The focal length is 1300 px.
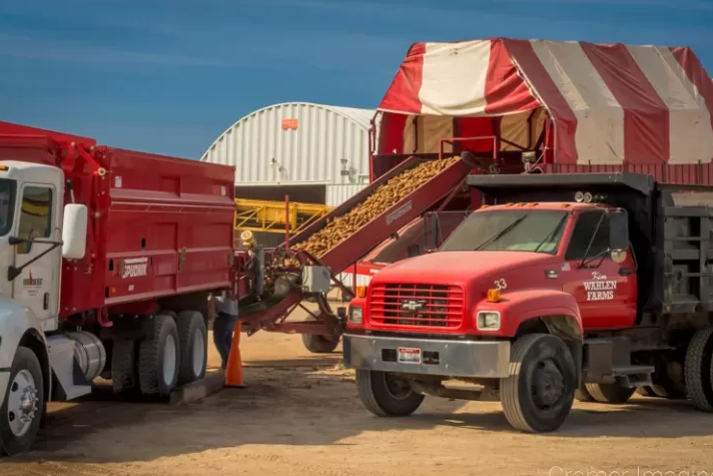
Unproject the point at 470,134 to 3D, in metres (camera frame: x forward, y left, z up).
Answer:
(26.44, -2.31, 2.10)

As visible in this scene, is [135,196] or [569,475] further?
[135,196]

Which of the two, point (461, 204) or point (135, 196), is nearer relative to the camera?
point (135, 196)

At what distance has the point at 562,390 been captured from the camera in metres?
12.7

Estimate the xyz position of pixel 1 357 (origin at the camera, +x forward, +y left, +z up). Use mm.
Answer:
(10556, 2889, -970)

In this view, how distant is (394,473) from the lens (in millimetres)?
10210

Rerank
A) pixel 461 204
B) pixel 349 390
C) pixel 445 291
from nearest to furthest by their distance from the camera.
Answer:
1. pixel 445 291
2. pixel 349 390
3. pixel 461 204

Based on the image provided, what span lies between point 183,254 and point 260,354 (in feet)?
20.5

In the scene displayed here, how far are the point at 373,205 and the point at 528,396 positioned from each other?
34.3 feet

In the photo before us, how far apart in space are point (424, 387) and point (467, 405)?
1.92m

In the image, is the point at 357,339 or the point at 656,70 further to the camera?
the point at 656,70

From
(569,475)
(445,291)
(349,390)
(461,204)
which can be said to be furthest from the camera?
(461,204)

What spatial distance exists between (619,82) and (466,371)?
558 inches

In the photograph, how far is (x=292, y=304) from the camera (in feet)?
62.2

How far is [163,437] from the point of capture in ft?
39.7

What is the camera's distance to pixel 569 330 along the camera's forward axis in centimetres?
1301

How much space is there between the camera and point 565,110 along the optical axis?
2286cm

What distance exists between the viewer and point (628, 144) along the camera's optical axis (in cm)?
2420

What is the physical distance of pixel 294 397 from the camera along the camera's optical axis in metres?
15.5

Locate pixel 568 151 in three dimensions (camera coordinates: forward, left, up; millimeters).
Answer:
(22795, -3710, 1508)

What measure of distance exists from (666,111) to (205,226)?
11.8 m

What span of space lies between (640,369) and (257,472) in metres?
5.34

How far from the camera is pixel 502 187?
15052mm
